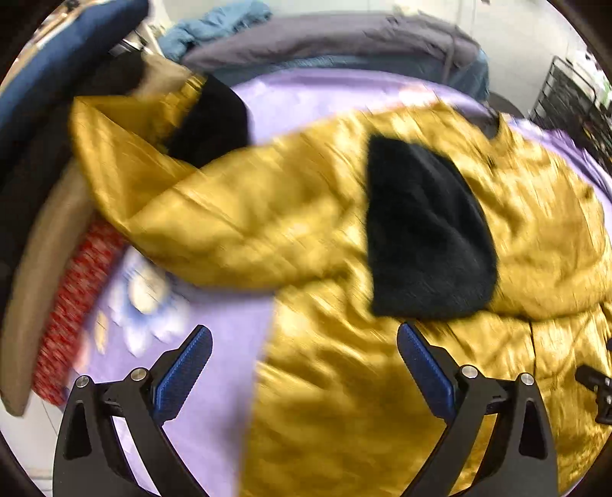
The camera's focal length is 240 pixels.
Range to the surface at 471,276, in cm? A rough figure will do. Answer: Estimated at 14 centimeters.
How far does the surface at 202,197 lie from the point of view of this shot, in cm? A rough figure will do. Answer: The surface at 202,197 sits about 14 centimeters away.
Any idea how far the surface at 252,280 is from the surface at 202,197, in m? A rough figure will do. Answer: About 0.07 meters apart.
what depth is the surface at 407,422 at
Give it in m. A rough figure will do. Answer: 0.12 meters, roughly.
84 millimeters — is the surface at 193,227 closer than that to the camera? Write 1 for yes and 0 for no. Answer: 0
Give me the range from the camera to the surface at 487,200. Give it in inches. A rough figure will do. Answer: Somewhere near 7 inches.
